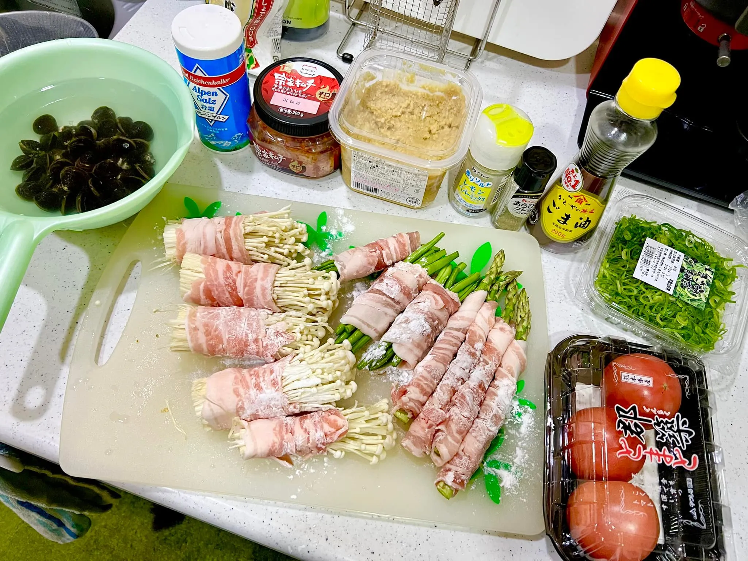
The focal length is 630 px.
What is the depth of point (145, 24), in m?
0.739
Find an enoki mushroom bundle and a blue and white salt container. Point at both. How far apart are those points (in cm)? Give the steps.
Enoki mushroom bundle: at (317, 434), depth: about 49.8 cm
Blue and white salt container: at (214, 74), depth: about 56.1 cm
Difference across the image: about 31.8 cm
Depth difference = 56.1 - 49.8 = 6.3 cm
Total distance = sqrt(difference across the image^2 + depth difference^2) = sqrt(31.8^2 + 6.3^2) = 32.4 cm
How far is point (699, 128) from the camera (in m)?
0.624
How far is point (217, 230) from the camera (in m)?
0.562
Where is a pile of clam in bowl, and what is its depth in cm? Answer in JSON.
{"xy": [84, 162], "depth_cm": 57.6}
